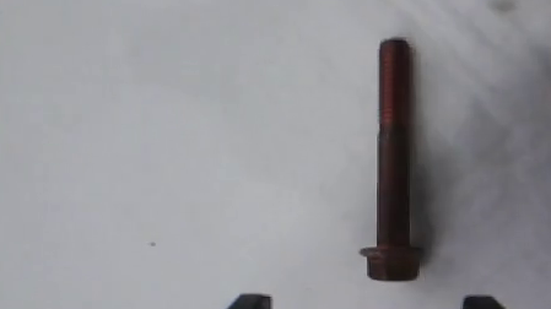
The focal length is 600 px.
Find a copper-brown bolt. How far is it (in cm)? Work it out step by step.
Position in the image: (394, 260)
Opposite edges: (390, 39), (390, 280)
Apparent size = 280 - 39 = 241 px
True size ≈ 7.3 cm
Depth = focal length · true size / apparent size = 600 · 7.3 / 241 = 18.2 cm
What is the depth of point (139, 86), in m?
0.234
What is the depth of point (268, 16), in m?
0.211
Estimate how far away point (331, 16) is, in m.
0.201
